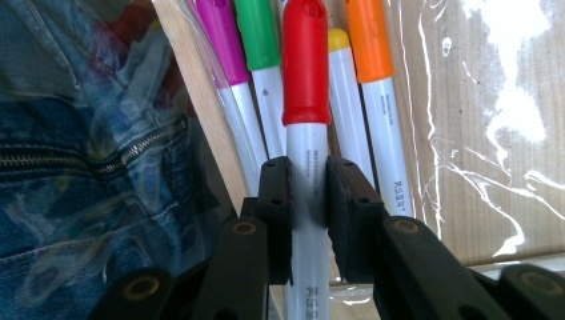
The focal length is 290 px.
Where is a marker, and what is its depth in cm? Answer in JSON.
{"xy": [371, 20], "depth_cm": 12.7}
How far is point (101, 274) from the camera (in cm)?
18.4
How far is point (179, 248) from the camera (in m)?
0.227
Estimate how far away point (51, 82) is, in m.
0.194
